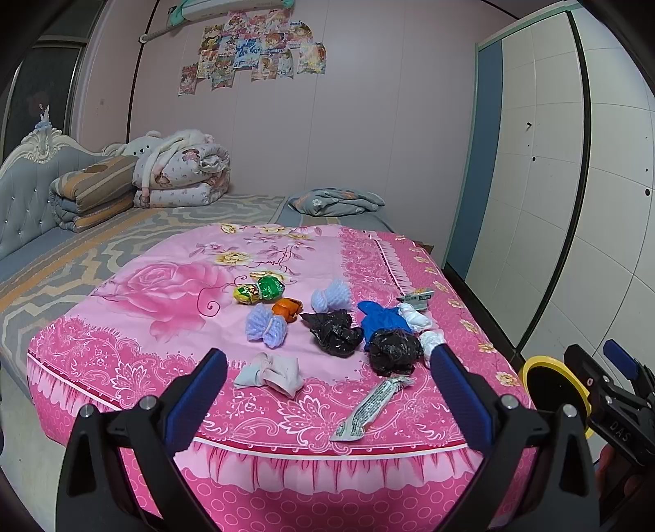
<question>How much farther away does the spot at (442,145) sit than the spot at (348,70)?
[a] 1.2 feet
[b] 0.4 feet
[c] 0.2 feet
[d] 0.7 feet</question>
<answer>[d]</answer>
<question>What depth does the camera see the spot at (199,185) at?
[a] 4.4 feet
[b] 2.4 feet
[c] 14.9 feet
[d] 8.1 feet</question>
<answer>[a]</answer>
<question>Can you tell me which is farther away, the spot at (374,146) or the spot at (509,158)?
[a] the spot at (374,146)
[b] the spot at (509,158)</question>
<answer>[a]</answer>
<question>Can you tell how far the spot at (478,288) is from the camera?
[a] 10.3 feet
[b] 1.0 feet
[c] 4.7 feet
[d] 2.2 feet</question>
<answer>[c]</answer>
<question>Estimate the distance from the camera to the spot at (368,164).
[a] 3.5 feet
[b] 5.5 feet</question>
<answer>[b]</answer>
<question>Taking depth into account, what's the distance between the spot at (199,185) and the spot at (442,145)?
[a] 5.7 feet
[b] 2.8 feet</question>
<answer>[a]</answer>
